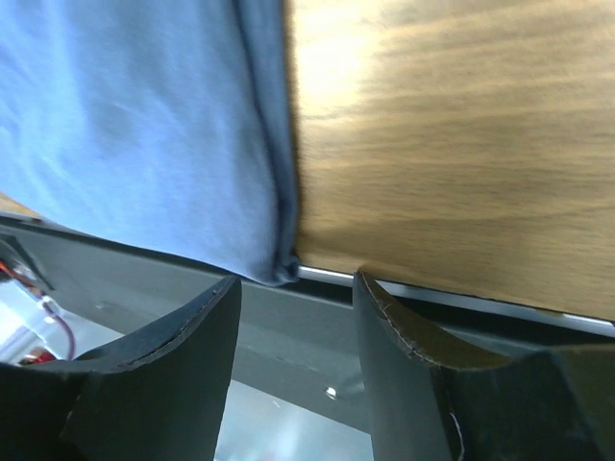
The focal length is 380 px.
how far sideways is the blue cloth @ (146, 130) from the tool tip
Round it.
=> left by 5 cm
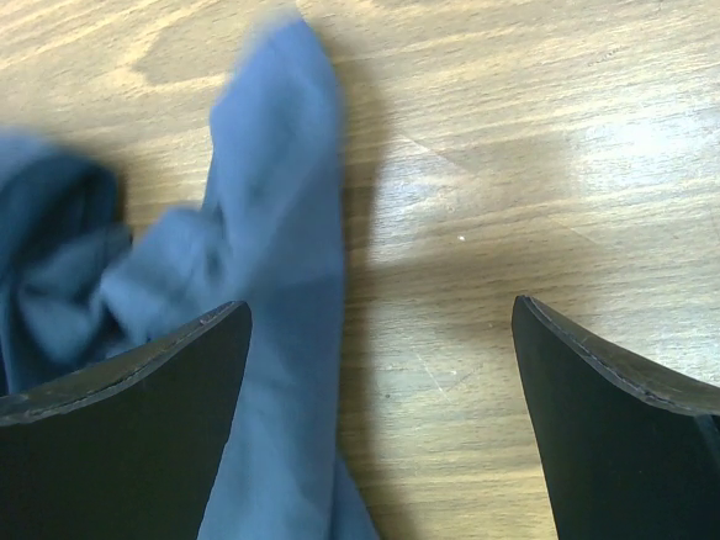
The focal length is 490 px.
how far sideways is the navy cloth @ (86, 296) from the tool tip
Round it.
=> left by 13 cm
